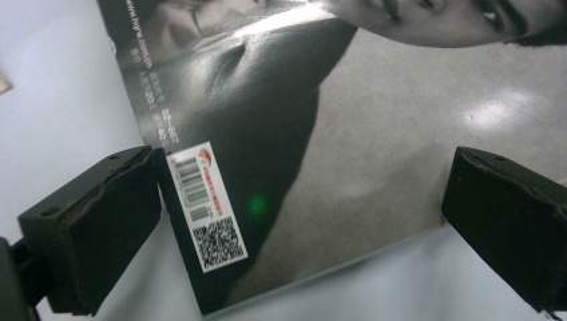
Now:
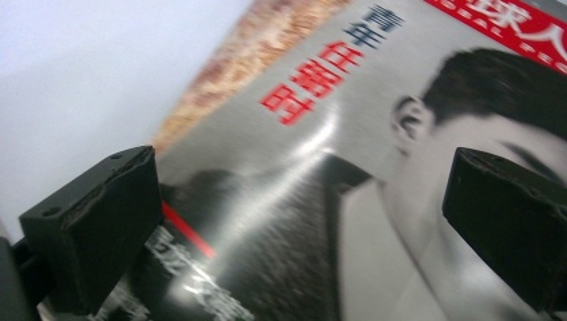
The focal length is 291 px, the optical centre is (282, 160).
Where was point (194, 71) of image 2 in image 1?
out of view
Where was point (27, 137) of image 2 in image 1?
out of view
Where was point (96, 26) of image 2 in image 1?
out of view
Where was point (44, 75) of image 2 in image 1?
out of view
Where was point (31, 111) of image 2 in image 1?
out of view
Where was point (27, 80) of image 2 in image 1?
out of view
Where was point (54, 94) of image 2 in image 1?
out of view
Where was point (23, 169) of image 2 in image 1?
out of view
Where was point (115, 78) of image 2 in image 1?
out of view
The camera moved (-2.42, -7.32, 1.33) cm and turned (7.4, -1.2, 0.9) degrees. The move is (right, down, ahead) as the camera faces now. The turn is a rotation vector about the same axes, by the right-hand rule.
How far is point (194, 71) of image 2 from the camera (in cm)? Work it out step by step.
In image 1: out of view, so can't triangulate
Depth ≈ 16.9 cm
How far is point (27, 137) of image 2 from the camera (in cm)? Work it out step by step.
In image 1: out of view, so can't triangulate
Depth ≈ 14.0 cm
